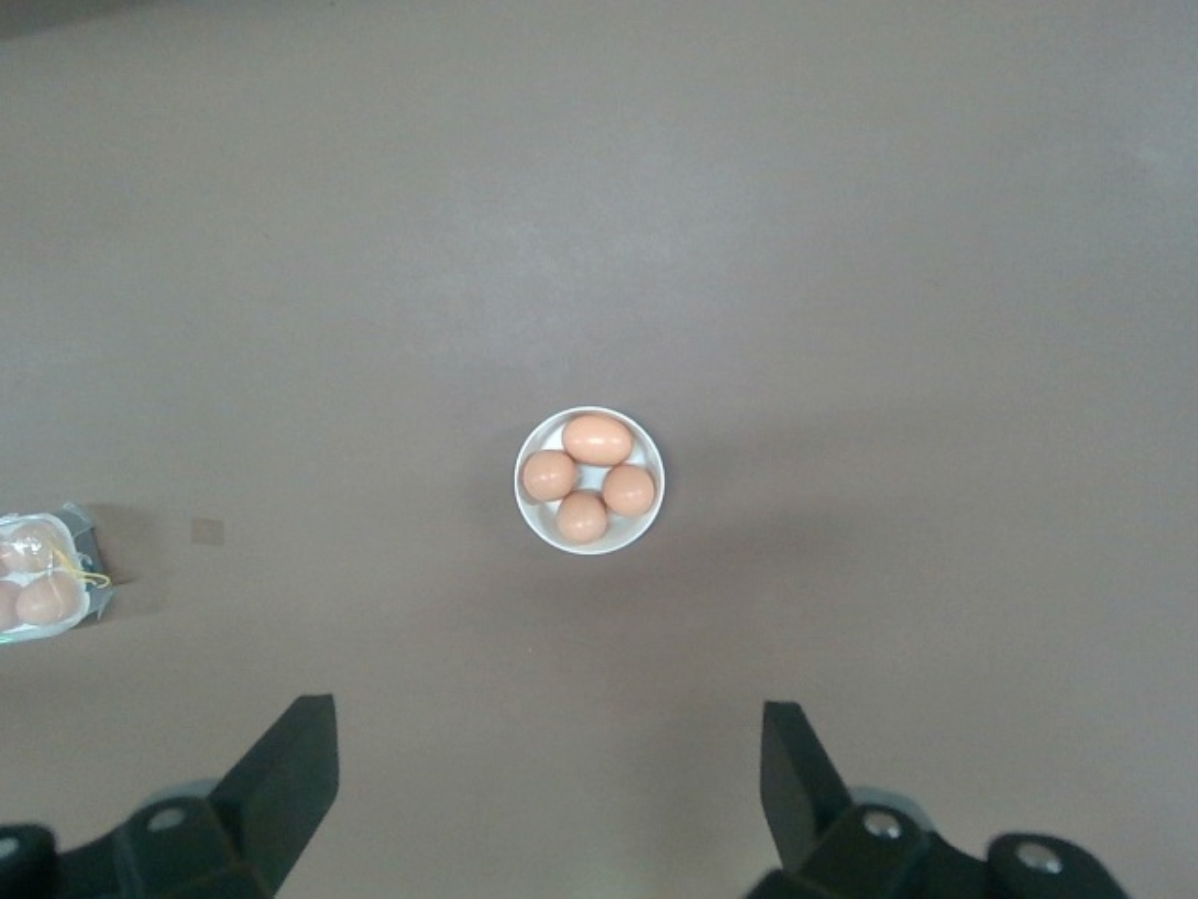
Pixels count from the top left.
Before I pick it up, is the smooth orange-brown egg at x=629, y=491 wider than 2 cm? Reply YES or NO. YES
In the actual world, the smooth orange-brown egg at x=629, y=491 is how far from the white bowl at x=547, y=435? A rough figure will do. ~8 cm
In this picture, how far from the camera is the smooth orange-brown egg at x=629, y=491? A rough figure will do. ~57 cm
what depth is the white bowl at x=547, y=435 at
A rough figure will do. ~59 cm
